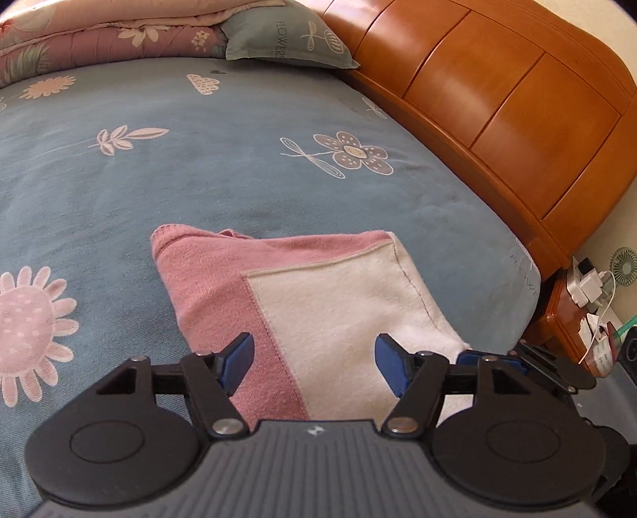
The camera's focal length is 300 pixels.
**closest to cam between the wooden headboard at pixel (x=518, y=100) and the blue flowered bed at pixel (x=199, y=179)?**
The blue flowered bed.

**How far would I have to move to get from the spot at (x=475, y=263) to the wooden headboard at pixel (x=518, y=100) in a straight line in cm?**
47.6 cm.

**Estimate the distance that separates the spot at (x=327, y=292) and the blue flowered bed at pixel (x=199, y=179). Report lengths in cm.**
22.2 cm.

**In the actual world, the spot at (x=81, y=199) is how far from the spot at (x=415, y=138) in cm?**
77.2 cm.

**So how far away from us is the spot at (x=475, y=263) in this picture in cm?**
44.5 cm.

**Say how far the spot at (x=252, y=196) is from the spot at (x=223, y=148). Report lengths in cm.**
11.3 cm.

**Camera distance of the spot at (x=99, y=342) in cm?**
18.7 cm.

